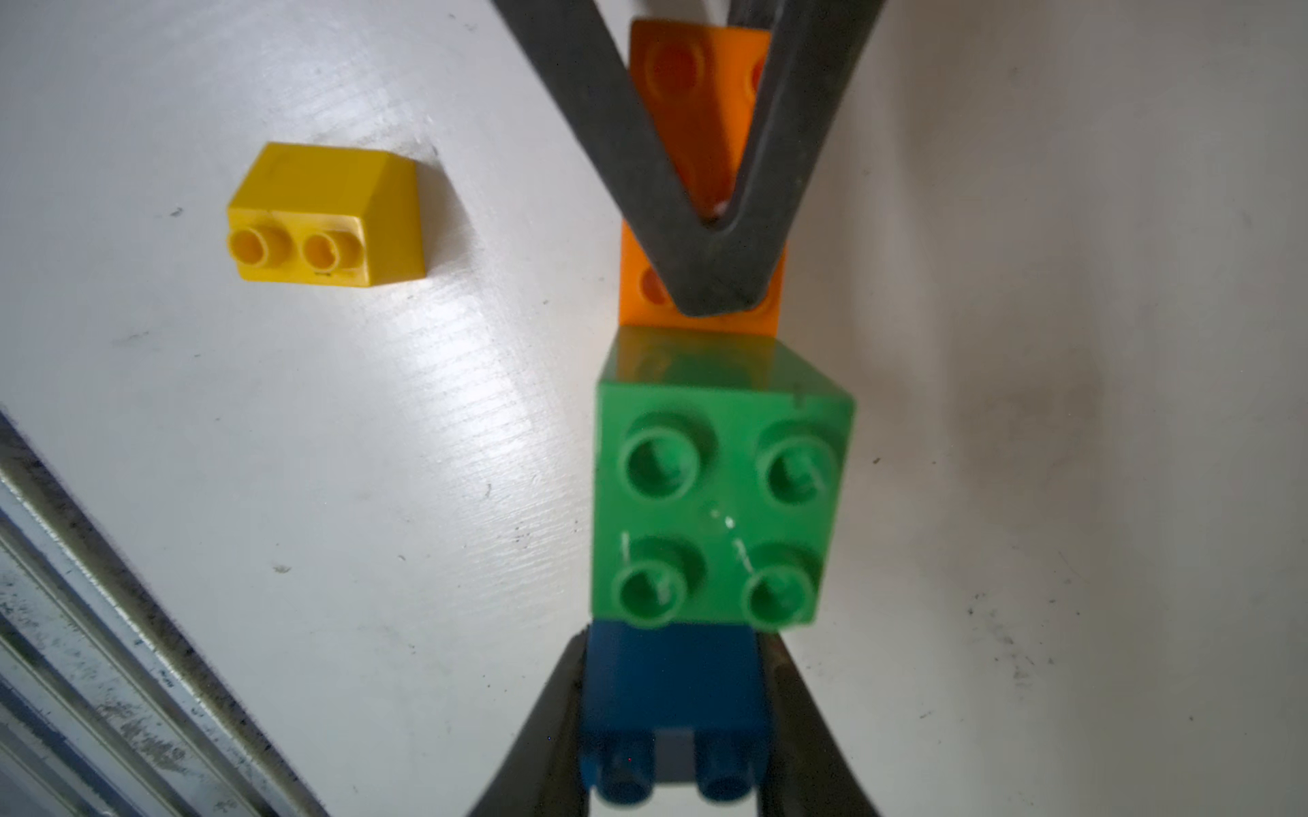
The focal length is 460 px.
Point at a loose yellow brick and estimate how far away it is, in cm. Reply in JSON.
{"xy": [325, 216], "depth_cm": 10.9}
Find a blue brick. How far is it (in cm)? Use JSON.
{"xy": [672, 671], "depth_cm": 7.8}
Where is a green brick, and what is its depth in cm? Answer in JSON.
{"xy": [715, 495], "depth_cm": 5.9}
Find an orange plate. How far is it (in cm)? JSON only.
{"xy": [696, 91], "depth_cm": 7.5}
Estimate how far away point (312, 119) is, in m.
0.126
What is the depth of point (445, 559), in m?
0.169
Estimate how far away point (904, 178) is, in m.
0.140
